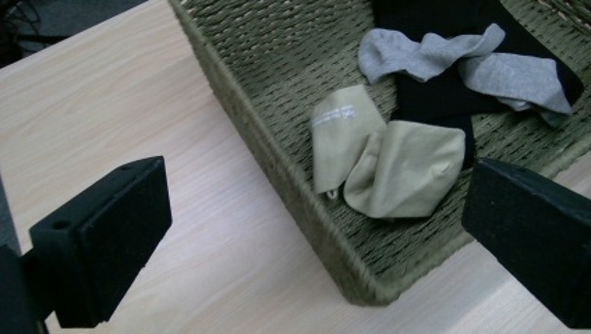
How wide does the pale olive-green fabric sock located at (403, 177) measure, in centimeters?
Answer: Roughly 8.6 cm.
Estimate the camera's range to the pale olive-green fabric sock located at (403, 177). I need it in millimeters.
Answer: Roughly 247 mm.
